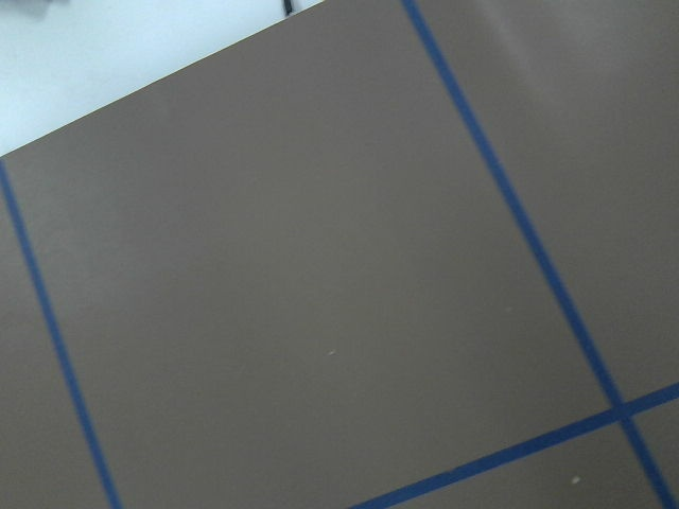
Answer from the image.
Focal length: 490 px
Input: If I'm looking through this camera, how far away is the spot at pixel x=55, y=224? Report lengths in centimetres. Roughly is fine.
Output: Relative to the camera, the spot at pixel x=55, y=224 sits at a depth of 44 cm.
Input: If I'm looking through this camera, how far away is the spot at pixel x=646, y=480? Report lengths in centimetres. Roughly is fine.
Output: The distance between the lens and the spot at pixel x=646, y=480 is 36 cm.
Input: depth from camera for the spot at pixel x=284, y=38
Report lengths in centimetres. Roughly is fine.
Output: From where the picture was taken, the spot at pixel x=284, y=38 is about 43 cm away.
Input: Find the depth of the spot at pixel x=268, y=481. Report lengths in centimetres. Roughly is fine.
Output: The depth at the spot at pixel x=268, y=481 is 40 cm.
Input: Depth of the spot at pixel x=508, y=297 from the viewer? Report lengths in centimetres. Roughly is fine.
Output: The spot at pixel x=508, y=297 has a depth from the camera of 38 cm.
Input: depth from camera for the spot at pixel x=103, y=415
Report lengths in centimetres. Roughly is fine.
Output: Judging by eye, the spot at pixel x=103, y=415 is 42 cm from the camera.
